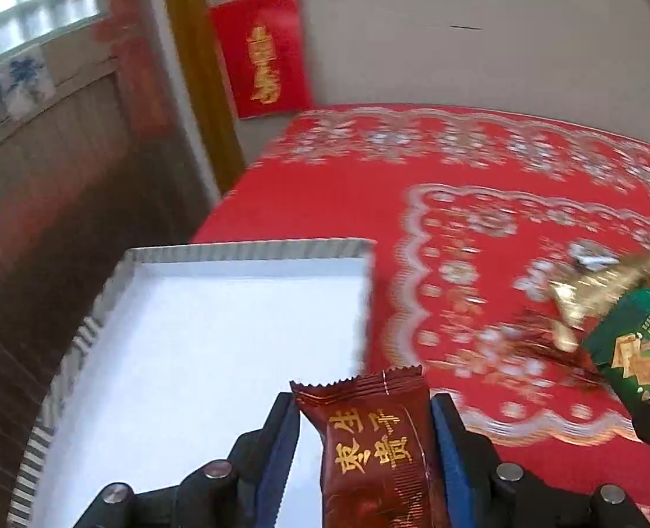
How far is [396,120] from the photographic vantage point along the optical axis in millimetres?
538

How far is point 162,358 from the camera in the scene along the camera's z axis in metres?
0.249

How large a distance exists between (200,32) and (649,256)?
0.743 metres

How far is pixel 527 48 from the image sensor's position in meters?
0.469

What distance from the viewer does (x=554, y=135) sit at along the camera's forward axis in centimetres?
47.6

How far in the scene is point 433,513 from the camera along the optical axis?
0.074m

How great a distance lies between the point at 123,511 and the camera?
0.182 ft

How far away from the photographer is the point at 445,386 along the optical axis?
0.204 metres

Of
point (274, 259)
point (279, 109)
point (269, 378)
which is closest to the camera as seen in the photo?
point (269, 378)

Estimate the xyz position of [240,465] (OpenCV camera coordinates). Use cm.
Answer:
(-2.2, 4.8, 7.5)

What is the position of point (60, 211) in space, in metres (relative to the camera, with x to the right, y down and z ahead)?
(-0.357, -0.085, 0.385)

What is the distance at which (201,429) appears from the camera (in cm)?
20.2

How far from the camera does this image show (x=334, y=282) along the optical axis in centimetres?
27.7

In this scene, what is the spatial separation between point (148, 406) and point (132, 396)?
0.019 metres

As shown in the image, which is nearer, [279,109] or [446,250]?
[446,250]

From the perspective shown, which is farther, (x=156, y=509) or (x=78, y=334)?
(x=78, y=334)

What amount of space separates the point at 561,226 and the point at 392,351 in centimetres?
22.8

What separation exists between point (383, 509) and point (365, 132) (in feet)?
1.686

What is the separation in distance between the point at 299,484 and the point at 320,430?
10.4 cm

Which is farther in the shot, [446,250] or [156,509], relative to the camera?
[446,250]

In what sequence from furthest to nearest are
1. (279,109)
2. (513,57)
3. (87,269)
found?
(279,109)
(513,57)
(87,269)

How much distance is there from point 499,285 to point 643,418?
18.1 centimetres

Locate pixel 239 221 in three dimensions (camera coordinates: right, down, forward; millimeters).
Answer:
(-91, -47, 374)
